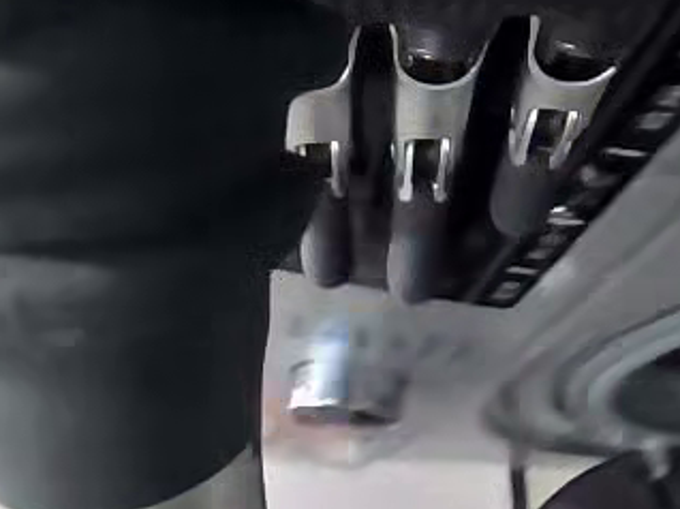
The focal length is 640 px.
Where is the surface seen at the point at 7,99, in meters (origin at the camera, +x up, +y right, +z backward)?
(0.010, -0.023, -0.045)

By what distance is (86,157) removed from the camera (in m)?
0.048

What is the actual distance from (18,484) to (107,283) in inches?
0.98

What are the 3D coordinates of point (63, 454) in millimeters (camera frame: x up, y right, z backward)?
(-19, -26, -59)

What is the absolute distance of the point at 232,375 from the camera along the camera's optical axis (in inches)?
2.53

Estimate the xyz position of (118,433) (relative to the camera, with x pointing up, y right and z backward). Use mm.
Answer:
(-17, -21, -59)

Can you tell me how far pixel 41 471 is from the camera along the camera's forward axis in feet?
0.196

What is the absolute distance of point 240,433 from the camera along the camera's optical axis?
0.222ft

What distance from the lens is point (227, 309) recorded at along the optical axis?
61 mm

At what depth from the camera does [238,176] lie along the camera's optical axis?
5.6 centimetres

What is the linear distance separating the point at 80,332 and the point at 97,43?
2.4cm

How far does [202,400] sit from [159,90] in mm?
30

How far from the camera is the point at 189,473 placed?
6.4cm

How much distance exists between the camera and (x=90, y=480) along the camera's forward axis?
60 millimetres

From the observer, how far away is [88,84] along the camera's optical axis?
46 millimetres

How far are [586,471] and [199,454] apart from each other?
1.347ft

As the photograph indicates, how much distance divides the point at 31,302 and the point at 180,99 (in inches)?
0.83
